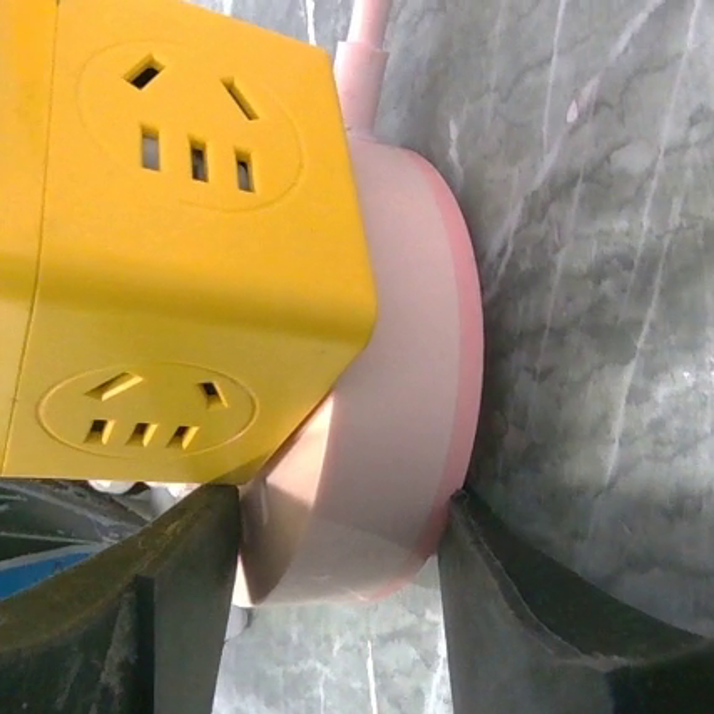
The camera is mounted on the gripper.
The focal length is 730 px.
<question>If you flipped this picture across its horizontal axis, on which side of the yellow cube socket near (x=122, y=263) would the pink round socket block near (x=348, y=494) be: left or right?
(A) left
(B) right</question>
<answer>B</answer>
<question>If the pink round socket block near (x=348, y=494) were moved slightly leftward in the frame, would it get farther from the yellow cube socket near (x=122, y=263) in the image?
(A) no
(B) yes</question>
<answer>A</answer>
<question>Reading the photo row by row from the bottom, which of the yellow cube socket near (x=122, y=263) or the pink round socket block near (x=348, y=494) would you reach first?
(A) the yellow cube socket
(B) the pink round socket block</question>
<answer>B</answer>
